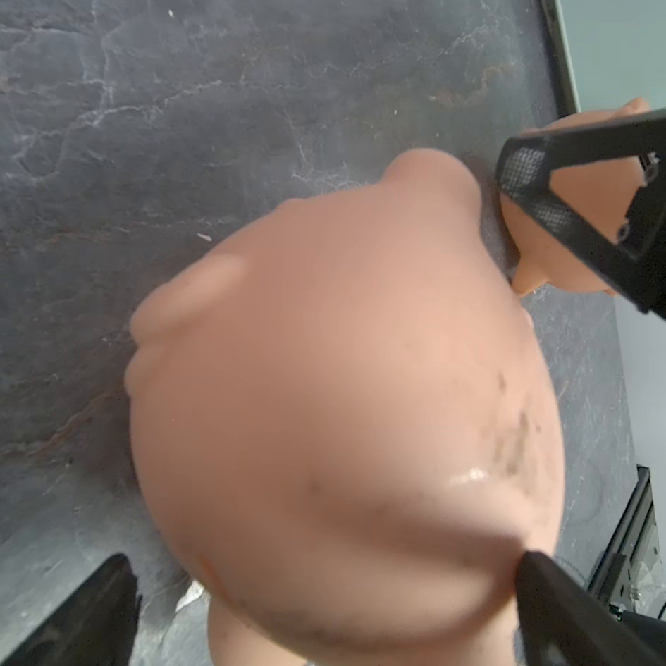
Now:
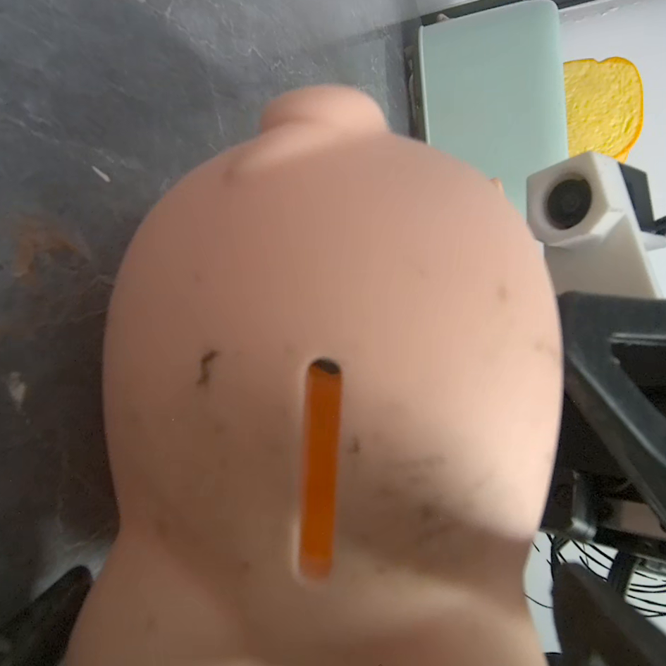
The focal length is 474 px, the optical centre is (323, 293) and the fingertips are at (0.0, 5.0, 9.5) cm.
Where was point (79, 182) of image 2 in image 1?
[189, 249]
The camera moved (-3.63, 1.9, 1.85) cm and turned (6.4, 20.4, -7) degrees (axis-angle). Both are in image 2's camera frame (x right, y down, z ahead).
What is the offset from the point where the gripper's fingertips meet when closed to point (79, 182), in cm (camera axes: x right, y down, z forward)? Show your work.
Same point in image 1: (189, 249)
Lens distortion: small
Without the rotation = (189, 249) rotated by (-6.4, -20.4, 7) degrees = (-17, 269)
Shift in x = -17 - 79 = -96 px
Pixels from centre = -17 - 323 = -340 px
Depth = (focal length · move right - pixels from centre · move ahead) / shift = (474 · (-3.63) - (-340) · 1.85) / (-96) = (-1720.62 - (-629)) / (-96) = -1091.62 / (-96) = 11.4 cm
Right of the camera ≈ -5.9 cm
Down from the camera ≈ -2.5 cm
Offset = (right, down, depth) - fingertips = (-5.9, -2.5, 11.4) - (0.0, 5.0, 9.5) = (-5.9, -7.5, 1.9) cm
Is that point where the fingertips would close? no
